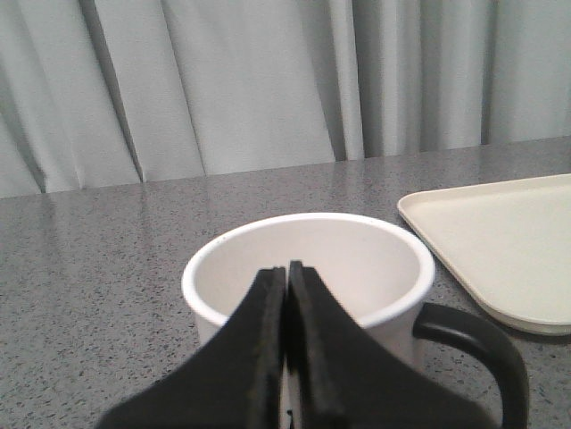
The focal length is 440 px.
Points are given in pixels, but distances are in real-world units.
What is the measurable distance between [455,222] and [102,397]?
0.303m

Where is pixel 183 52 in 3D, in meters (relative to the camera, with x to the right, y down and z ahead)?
(-0.137, -0.189, 0.585)

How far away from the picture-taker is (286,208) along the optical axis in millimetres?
475

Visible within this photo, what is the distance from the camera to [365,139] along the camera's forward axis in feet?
2.160

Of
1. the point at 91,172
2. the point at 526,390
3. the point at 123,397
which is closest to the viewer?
the point at 526,390

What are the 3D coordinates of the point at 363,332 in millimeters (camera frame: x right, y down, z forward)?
(15, 26, 83)

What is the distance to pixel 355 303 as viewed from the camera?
0.204 meters

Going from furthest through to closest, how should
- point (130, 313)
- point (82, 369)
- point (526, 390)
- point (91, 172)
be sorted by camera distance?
point (91, 172), point (130, 313), point (82, 369), point (526, 390)

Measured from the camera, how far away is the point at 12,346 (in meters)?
0.286

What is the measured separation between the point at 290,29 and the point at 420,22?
18.8cm

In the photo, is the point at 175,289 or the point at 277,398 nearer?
the point at 277,398

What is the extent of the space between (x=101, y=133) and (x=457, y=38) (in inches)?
19.59

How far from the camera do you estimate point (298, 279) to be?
4.41 inches

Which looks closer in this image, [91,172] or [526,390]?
[526,390]

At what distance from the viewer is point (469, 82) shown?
60.9 centimetres

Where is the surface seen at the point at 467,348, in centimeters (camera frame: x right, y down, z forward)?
(5.5, 4.6, 13.4)

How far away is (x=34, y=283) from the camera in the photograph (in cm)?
36.6

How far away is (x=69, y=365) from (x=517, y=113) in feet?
2.121

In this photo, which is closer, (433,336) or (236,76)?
(433,336)

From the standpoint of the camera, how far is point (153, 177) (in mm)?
622

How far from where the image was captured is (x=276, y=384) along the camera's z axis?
80mm

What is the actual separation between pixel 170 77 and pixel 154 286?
1.072 ft

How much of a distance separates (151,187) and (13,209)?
0.170 meters
